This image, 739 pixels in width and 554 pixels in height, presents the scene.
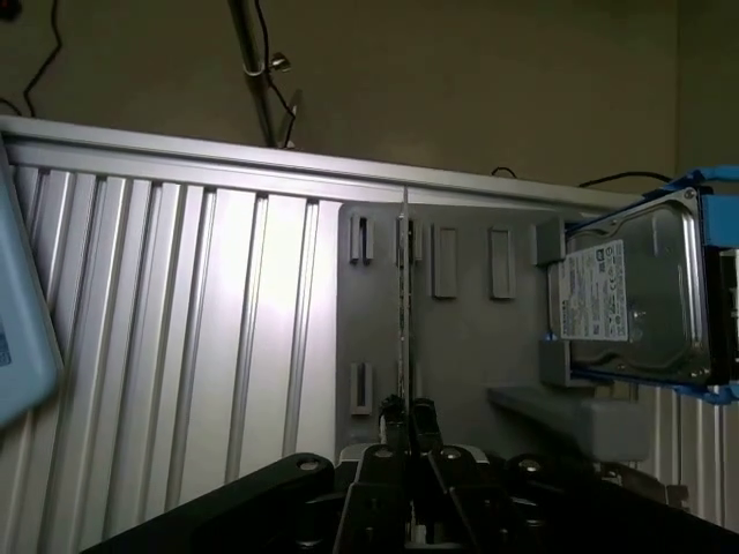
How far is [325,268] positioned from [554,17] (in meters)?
1.43

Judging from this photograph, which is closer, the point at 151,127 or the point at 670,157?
the point at 151,127

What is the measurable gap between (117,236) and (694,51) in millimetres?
1667

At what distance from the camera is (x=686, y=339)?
0.22 m

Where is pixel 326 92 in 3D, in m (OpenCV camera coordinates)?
(-0.116, -0.518, 1.239)

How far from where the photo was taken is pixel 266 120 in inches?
25.50

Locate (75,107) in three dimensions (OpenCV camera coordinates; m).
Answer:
(-0.749, -0.446, 1.149)

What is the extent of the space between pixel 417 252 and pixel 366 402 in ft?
0.37

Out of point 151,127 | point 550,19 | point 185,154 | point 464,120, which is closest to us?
point 185,154

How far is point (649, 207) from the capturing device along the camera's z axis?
25.3cm

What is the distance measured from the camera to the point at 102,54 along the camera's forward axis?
117.4 cm

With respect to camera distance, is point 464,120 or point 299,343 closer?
point 299,343

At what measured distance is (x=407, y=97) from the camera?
49.93 inches

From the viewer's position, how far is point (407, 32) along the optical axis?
1.30m

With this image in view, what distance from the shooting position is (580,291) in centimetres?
31.1

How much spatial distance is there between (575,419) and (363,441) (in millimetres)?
151

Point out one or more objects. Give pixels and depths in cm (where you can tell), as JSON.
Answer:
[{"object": "ram", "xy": [402, 289]}, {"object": "grey drive", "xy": [629, 304], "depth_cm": 26.1}]

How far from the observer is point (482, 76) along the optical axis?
1.31m
